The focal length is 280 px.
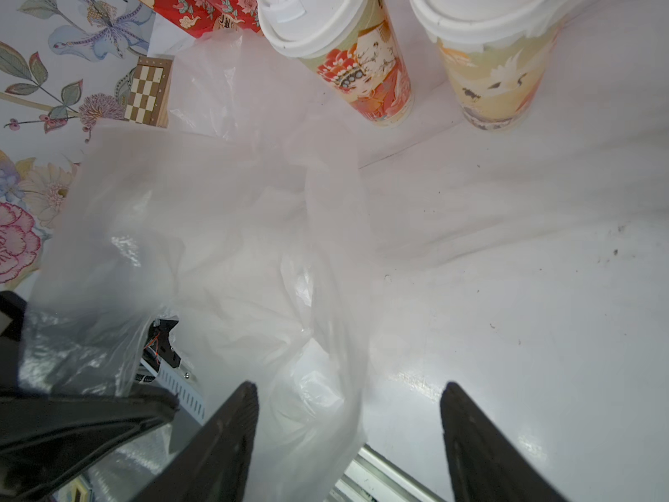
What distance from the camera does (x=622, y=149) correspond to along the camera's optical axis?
0.221 metres

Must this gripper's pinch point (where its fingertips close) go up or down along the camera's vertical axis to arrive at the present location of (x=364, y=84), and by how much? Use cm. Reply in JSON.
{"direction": "up", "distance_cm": 18.2}

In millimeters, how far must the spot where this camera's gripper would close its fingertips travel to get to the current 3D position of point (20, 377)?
130

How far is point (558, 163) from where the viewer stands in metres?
0.243

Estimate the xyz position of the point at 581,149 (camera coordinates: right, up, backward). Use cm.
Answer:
(21.9, 8.4, -23.4)

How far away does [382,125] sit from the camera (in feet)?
1.057

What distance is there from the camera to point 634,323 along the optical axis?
0.216m

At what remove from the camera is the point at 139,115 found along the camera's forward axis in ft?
1.841

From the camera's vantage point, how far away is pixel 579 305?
23.3 centimetres

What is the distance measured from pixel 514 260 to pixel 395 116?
0.606 feet

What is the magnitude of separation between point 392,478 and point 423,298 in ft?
0.610

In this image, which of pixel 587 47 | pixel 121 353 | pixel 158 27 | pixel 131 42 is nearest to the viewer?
pixel 121 353

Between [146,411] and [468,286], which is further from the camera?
[468,286]

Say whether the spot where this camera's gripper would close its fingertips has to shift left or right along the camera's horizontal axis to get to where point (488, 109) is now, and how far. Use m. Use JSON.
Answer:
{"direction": "right", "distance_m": 0.120}

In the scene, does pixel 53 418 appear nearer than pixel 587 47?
Yes

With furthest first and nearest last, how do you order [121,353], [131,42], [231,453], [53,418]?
[131,42], [121,353], [53,418], [231,453]

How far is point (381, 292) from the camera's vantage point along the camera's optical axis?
0.324 m

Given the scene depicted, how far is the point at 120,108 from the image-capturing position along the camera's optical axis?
67.1 centimetres

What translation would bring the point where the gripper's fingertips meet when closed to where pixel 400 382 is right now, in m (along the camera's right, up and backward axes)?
(0.068, -0.087, -0.213)

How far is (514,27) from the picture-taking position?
0.129 meters

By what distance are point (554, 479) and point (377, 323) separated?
0.195 meters

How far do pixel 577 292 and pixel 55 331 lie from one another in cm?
35.2

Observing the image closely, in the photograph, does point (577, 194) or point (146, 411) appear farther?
point (577, 194)

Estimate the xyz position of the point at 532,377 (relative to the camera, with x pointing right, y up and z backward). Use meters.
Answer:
(0.180, -0.106, -0.249)

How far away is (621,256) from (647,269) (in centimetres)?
1.8

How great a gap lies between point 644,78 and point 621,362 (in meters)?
0.217

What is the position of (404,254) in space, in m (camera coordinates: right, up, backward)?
(0.079, -0.003, -0.312)
